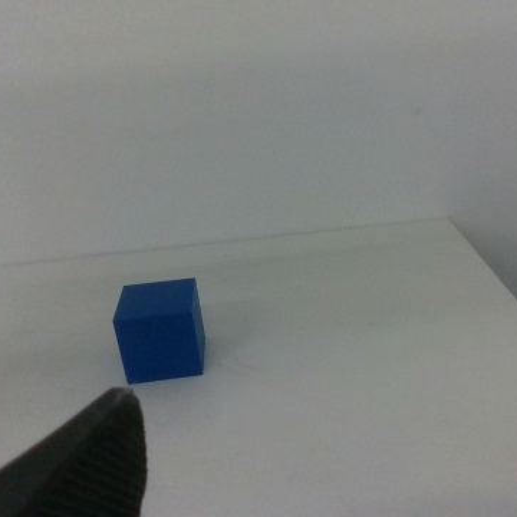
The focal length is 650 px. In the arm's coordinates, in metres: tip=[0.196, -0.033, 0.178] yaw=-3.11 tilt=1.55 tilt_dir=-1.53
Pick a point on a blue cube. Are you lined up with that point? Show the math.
Blue cube: pixel (158, 328)
Spot straight below the gripper: below the image
Offset right in the image ≈ -0.116 m
Offset up in the image ≈ 0.285 m
Image right, in the arm's axes = (cos(yaw), sin(yaw)) = (cos(-3.11), sin(-3.11)) = (-1.000, -0.032)
Image up, in the arm's axes = (-sin(yaw), cos(yaw)) = (0.032, -1.000)
Move = offset right × image right + offset up × image up = -0.116 × (-1.000, -0.032) + 0.285 × (0.032, -1.000) = (0.125, -0.281) m
New position = tip + move = (0.196, -0.033) + (0.125, -0.281) = (0.321, -0.314) m
Distance to move = √(0.125² + (-0.281)²) = 0.308 m
Lined up (within 0.02 m)? 0.308 ≥ 0.02, so no
